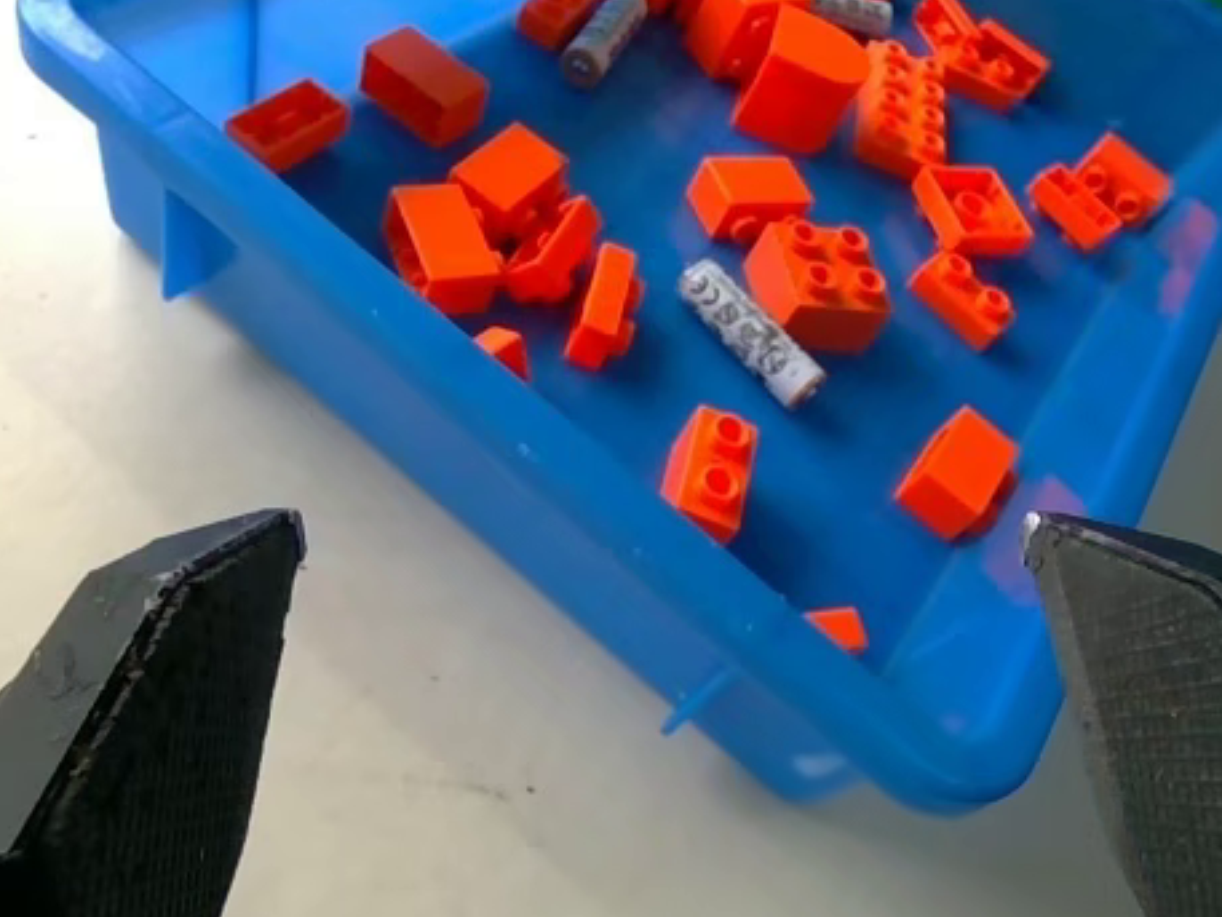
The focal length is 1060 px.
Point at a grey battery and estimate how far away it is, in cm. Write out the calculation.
Location: (758, 340)
Endpoints: (687, 269), (808, 394)
Apparent span = √((808 − 687)² + (394 − 269)²) = 174 px
Actual span ≈ 4.4 cm
Depth = focal length × actual span / apparent span = 1060 × 4.4 / 174 = 26.8 cm
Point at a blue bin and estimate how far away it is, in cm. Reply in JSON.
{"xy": [161, 28], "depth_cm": 20.6}
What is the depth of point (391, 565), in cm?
21.7
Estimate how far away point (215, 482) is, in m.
0.213
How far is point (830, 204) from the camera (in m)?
0.314
